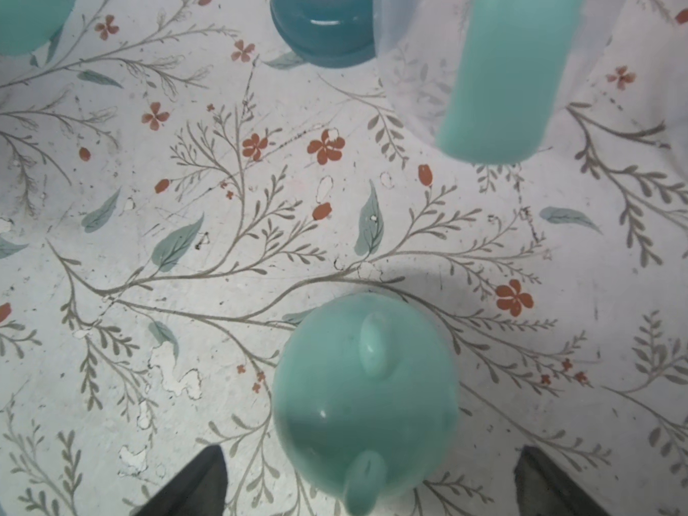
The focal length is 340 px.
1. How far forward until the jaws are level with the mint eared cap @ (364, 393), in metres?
roughly 0.008 metres
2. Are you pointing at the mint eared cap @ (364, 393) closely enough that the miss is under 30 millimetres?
yes
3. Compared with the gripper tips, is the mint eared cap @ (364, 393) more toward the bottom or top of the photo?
top
